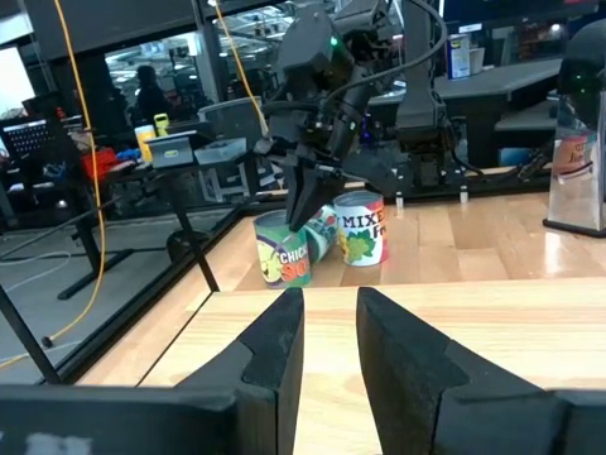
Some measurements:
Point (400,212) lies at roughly 71 cm from the camera.
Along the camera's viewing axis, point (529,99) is 104 cm out.
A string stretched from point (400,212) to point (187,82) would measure 327 cm.
